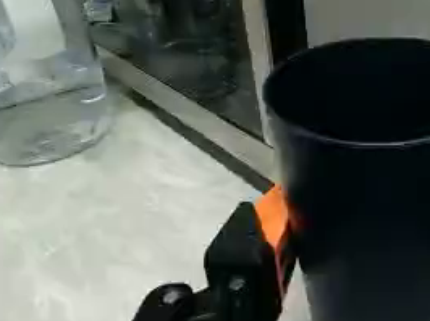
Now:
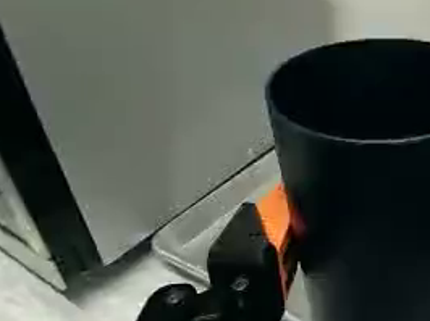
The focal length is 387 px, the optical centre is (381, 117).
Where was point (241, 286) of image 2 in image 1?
on the gripper
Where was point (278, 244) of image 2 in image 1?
on the gripper
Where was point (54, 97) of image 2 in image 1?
out of view
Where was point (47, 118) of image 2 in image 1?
out of view
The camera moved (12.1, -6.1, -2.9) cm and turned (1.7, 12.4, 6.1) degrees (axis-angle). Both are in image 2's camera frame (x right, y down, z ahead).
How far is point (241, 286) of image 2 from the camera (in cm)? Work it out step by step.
Match in image 1: it moves with the camera, so can't triangulate
Estimated depth: about 12.0 cm
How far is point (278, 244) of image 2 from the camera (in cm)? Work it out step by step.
Match in image 1: it moves with the camera, so can't triangulate
Estimated depth: about 13.1 cm
